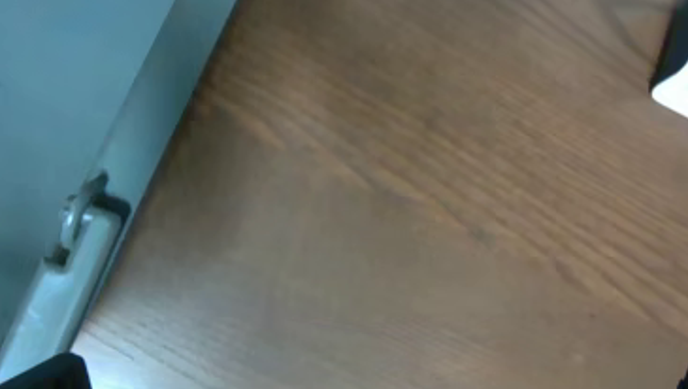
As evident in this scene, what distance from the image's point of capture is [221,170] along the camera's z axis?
47.6cm

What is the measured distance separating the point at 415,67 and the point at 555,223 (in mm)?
180

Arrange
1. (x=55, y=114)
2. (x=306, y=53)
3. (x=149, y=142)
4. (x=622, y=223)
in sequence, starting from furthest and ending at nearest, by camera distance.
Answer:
(x=622, y=223), (x=306, y=53), (x=55, y=114), (x=149, y=142)

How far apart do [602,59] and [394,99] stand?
203 mm

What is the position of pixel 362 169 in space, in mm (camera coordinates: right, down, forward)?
(16, -21, 496)

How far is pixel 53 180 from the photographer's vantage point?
1.481ft

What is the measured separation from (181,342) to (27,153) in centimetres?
17.6

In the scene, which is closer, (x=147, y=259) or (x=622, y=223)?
(x=147, y=259)

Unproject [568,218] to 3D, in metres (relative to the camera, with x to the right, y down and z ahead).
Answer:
(0.195, 0.020, 0.523)

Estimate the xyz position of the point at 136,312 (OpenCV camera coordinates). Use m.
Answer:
(-0.150, 0.085, 0.456)

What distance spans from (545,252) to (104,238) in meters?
0.371

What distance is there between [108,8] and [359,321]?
1.007 ft

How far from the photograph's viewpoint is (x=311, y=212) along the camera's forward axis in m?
0.485

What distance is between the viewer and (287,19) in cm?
49.8

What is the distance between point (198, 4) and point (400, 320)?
0.293 meters

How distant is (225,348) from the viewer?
0.464 m

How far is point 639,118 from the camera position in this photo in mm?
546

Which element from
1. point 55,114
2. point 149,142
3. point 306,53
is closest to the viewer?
point 149,142

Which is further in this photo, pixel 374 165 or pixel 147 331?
pixel 374 165

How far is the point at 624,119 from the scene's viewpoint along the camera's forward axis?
54.3cm

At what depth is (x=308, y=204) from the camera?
485 millimetres

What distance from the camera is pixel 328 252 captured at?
484 mm

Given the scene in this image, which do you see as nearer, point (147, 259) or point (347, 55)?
point (147, 259)
